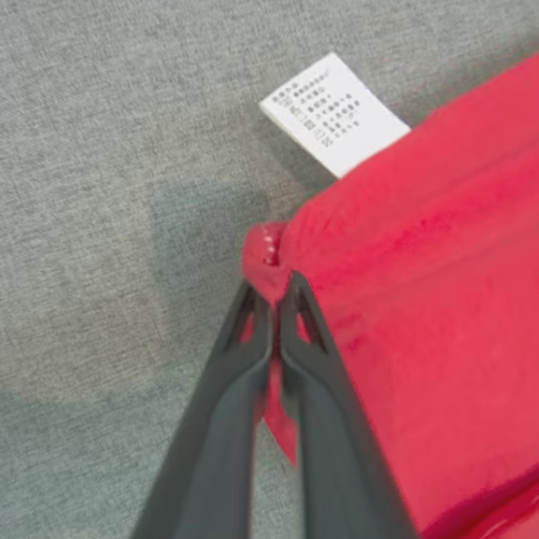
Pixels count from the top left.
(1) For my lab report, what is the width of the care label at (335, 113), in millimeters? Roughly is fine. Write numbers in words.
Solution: thirty-one millimetres
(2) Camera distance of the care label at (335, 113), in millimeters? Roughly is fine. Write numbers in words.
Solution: one hundred twenty-six millimetres
